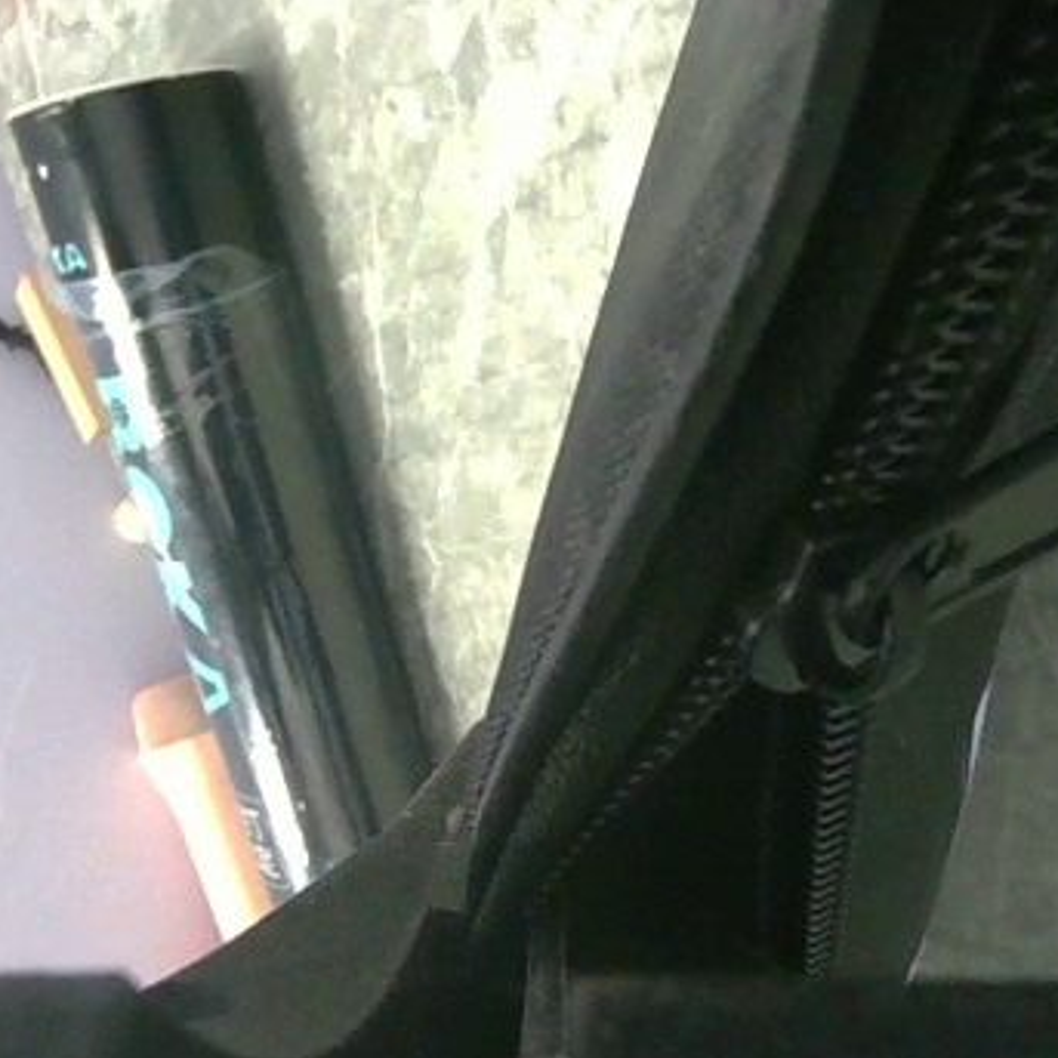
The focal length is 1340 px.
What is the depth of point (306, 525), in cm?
41.4
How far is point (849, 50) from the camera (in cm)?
6.2
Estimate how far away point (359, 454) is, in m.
0.430
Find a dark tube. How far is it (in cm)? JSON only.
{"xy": [168, 248], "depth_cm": 37.9}
